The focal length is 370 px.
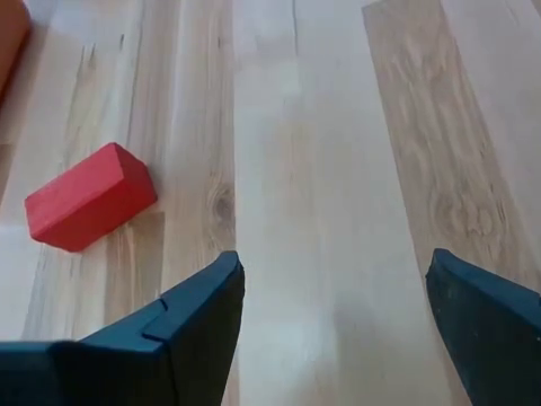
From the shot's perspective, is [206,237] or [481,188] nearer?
[481,188]

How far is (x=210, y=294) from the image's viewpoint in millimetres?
77

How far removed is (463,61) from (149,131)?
19.6 centimetres

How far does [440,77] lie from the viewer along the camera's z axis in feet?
0.630

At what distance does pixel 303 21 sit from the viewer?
24.1 cm

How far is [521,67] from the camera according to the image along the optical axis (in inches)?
7.02

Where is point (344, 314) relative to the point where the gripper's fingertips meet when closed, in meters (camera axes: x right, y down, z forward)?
(0.014, 0.030, 0.054)

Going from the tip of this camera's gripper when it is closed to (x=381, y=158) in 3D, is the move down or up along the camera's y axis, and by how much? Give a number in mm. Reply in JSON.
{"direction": "up", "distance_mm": 43}

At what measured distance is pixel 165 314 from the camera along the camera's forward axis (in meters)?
0.069

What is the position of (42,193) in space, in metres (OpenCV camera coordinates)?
(-0.127, -0.005, 0.215)

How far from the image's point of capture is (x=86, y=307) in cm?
21.1

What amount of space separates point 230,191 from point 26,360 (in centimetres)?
17.3

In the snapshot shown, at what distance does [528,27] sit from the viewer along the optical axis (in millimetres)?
185

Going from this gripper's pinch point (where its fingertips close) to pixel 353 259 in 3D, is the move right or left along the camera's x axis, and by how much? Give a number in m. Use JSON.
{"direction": "right", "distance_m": 0.020}

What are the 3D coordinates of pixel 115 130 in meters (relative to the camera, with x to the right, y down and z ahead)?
(-0.106, -0.050, 0.260)

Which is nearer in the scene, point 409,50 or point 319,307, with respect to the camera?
point 319,307

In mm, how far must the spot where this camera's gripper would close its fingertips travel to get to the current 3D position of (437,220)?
82

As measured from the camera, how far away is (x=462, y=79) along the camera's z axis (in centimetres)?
18.7

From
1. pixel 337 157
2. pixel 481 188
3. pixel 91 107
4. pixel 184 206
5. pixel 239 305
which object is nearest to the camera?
pixel 239 305

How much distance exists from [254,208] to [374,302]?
0.262 ft

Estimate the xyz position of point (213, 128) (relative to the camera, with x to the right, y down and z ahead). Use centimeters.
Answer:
(-3.5, -4.7, 23.1)

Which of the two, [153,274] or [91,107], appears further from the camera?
[91,107]

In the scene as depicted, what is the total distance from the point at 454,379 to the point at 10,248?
26.8 centimetres

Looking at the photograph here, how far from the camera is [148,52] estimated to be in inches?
11.09

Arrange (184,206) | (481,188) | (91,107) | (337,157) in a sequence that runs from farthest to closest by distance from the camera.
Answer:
(91,107)
(184,206)
(337,157)
(481,188)

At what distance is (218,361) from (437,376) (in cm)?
10.4

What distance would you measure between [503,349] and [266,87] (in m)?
0.197
